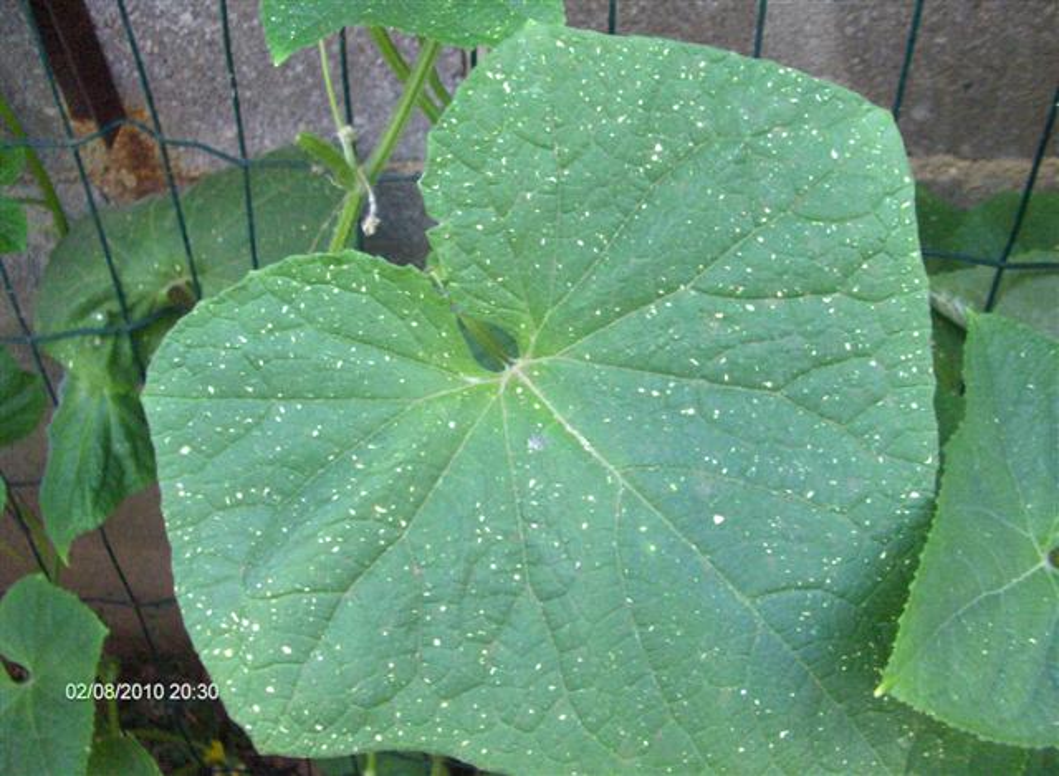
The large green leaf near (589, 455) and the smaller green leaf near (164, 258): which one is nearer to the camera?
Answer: the large green leaf
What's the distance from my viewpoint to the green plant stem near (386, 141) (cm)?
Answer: 51.8cm
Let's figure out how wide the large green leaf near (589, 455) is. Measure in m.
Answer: 0.207m
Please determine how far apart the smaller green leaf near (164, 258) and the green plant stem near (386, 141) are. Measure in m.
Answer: 0.135m
